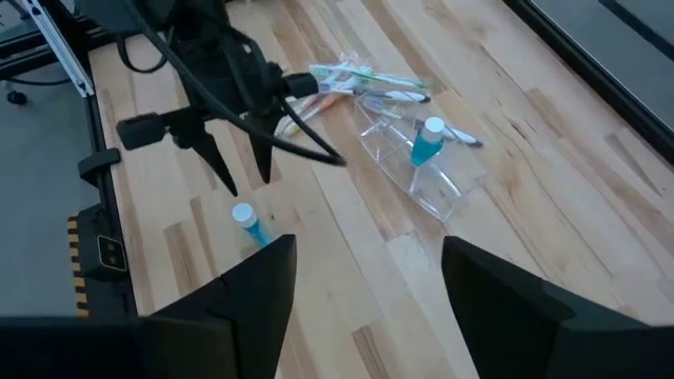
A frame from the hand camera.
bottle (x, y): <250, 223>
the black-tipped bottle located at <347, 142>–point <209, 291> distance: no black-tipped bottle visible
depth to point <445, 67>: 559 mm
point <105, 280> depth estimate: 426 mm
